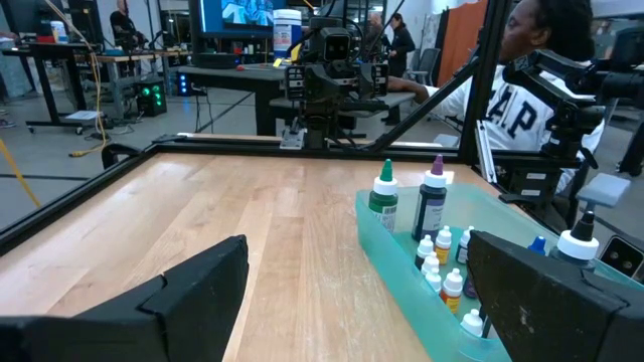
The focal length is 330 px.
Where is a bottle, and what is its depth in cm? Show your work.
Pixel: (433, 194)
Edges: (419, 196), (444, 200)
Span in the image = sqrt((444 - 419)^2 + (200 - 196)^2) = 25 px
Real span: about 3.1 cm
Depth = focal length * real span / span in the image = 330 * 3.1 / 25 = 40.9 cm
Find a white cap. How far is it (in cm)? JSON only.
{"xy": [580, 249], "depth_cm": 28.6}
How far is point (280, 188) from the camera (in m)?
0.59
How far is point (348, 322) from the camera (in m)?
0.31
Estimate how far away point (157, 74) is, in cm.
435.3
